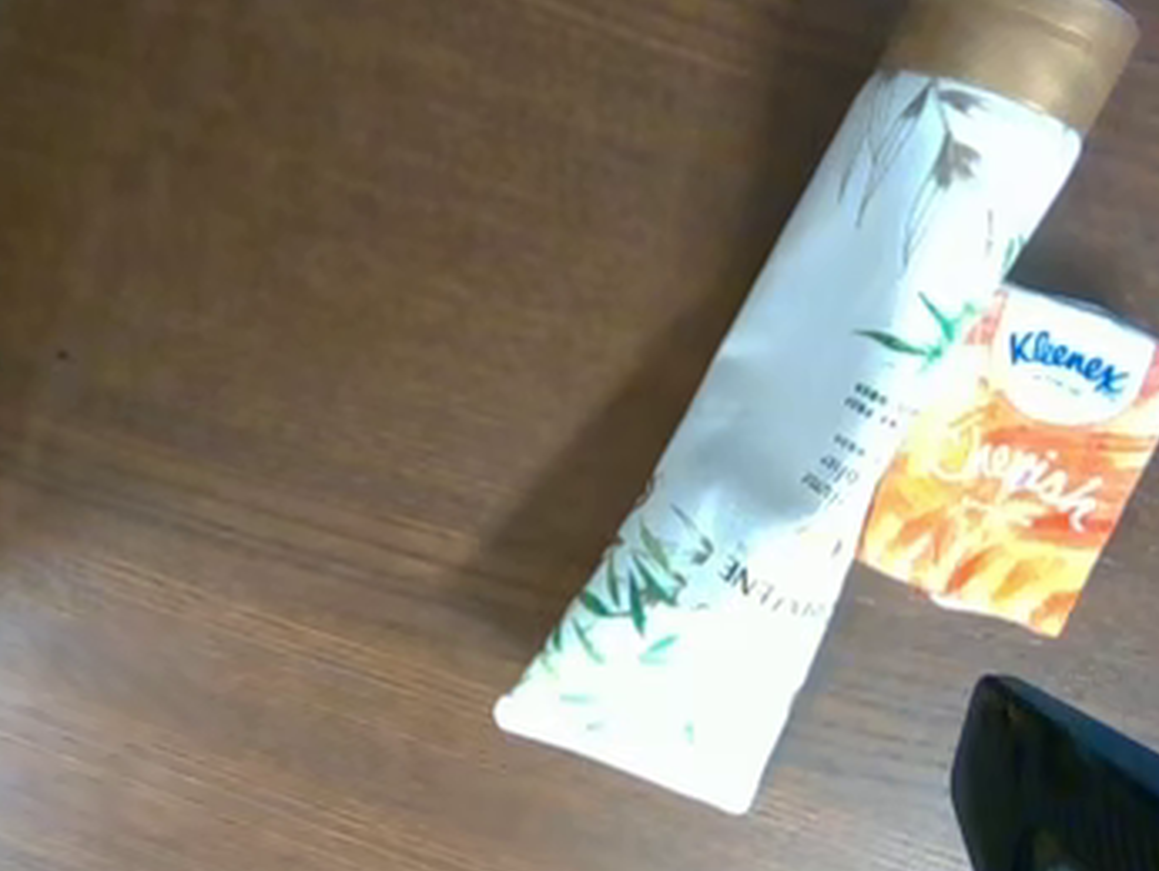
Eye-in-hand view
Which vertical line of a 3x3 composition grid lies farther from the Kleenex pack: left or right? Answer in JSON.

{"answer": "left"}

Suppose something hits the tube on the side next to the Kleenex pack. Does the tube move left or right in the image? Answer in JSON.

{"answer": "left"}

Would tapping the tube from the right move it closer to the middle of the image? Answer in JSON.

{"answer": "yes"}

